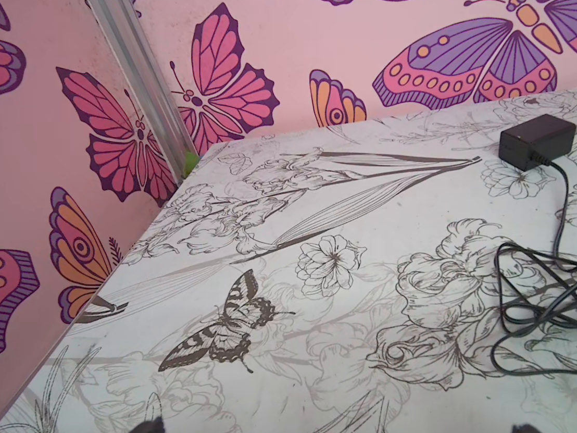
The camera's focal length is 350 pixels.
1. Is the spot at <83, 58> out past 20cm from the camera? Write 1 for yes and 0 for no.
1
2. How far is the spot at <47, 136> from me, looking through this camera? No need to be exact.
~39cm.
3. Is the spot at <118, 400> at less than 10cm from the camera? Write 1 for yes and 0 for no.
0
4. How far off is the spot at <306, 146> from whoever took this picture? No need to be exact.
~44cm.
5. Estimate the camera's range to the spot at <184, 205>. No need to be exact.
~41cm.
